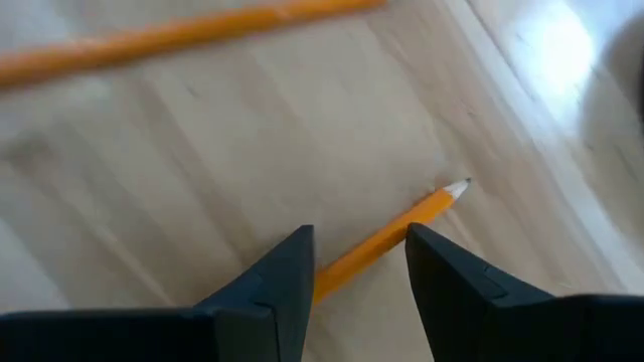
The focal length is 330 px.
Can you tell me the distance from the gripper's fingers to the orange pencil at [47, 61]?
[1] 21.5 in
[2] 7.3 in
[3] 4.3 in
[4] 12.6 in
3

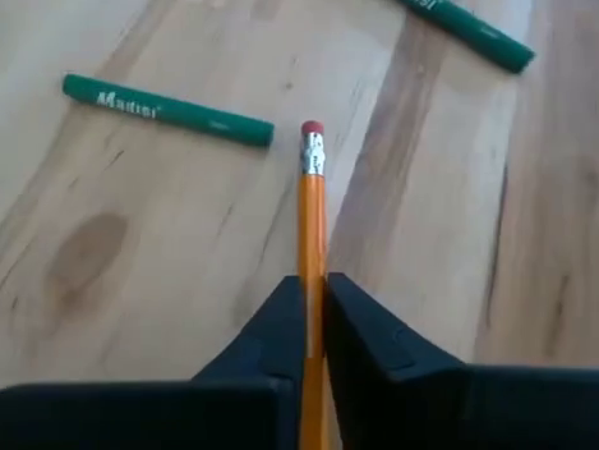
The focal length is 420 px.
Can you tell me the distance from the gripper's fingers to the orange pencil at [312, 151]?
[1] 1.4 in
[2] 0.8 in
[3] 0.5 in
1

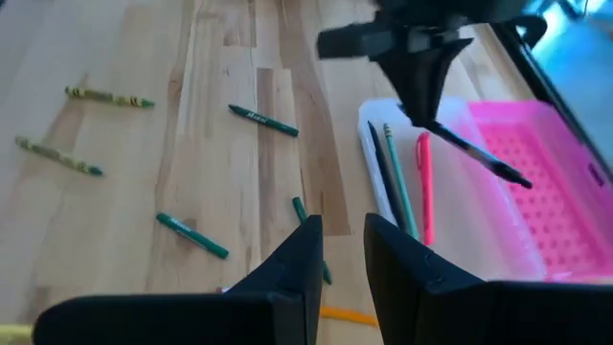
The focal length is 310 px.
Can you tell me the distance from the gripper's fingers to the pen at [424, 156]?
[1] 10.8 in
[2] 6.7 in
1

